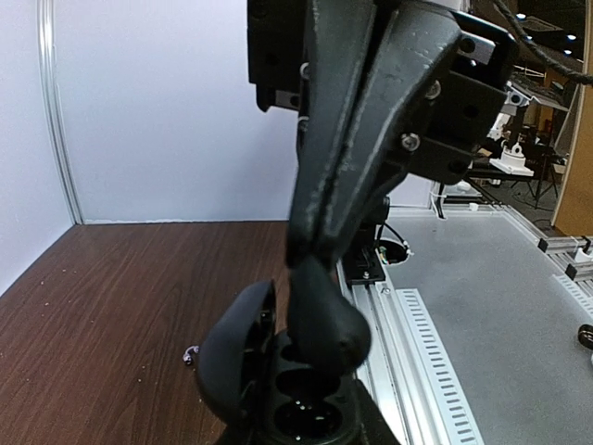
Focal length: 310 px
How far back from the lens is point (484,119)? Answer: The camera is 10.1 cm from point (484,119).
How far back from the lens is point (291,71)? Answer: The camera is 11.4 cm from point (291,71).
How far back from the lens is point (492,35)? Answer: The camera is 8.5 cm from point (492,35).
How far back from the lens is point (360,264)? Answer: The camera is 55.1 cm from point (360,264).
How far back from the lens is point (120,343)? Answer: The camera is 38.0 cm from point (120,343).
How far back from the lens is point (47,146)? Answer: The camera is 62.0 cm from point (47,146).
